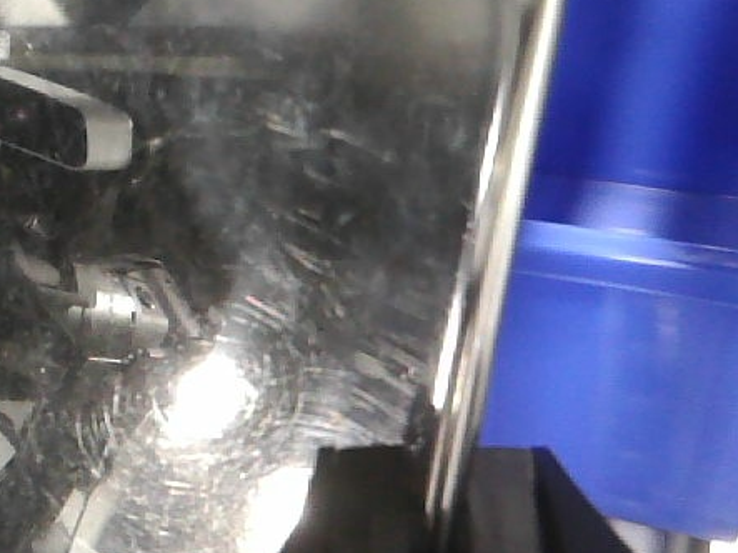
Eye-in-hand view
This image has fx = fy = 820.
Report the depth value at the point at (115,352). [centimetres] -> 19.4cm.
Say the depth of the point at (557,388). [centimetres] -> 34.6cm.
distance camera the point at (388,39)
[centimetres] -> 16.2cm.
